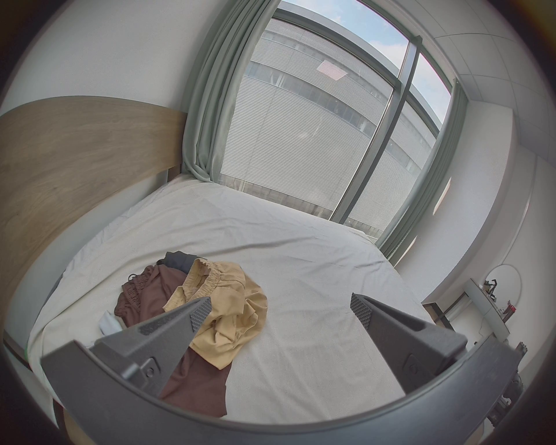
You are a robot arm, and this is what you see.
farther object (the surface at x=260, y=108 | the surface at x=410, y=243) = The surface at x=410, y=243.
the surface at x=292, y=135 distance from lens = 46.8 inches.
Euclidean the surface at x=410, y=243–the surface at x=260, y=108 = 93.7 inches.
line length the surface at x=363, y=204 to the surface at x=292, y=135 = 40.5 inches.
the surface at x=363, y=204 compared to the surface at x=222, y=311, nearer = The surface at x=222, y=311.
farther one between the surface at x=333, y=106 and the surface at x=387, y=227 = The surface at x=387, y=227.
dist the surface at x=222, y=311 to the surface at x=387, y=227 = 79.5 inches.
